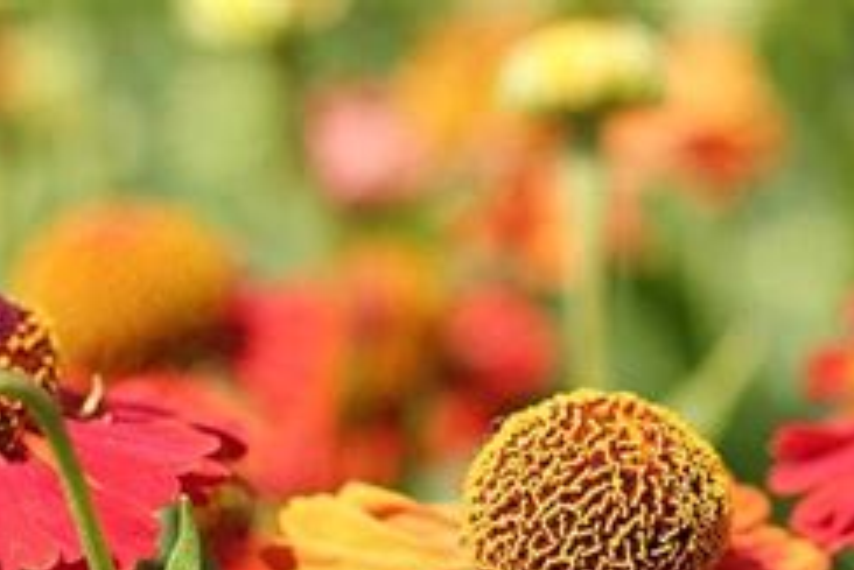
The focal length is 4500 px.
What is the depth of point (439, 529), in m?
0.370
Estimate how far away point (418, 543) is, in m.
0.366
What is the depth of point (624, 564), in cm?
35.2
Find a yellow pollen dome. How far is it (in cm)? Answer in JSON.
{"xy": [596, 508], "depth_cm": 35.2}
